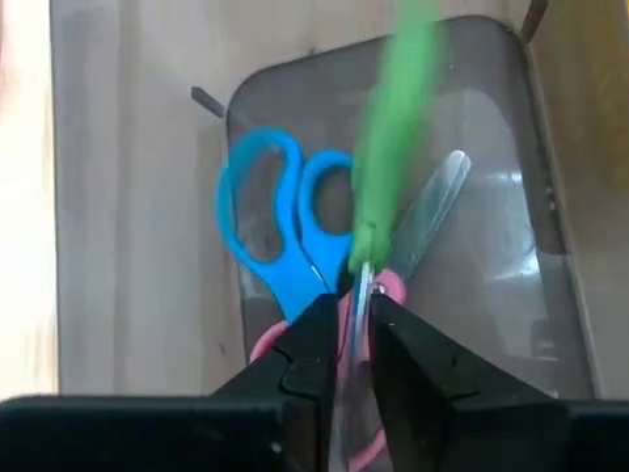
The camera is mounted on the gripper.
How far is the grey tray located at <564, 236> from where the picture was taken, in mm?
around 143 millimeters
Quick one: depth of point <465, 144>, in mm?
around 155 millimeters
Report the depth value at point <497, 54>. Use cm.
around 15.7 centimeters
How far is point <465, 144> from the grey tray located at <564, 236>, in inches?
around 1.8 inches
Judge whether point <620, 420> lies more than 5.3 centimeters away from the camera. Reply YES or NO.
NO
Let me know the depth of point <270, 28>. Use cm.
around 18.6 centimeters
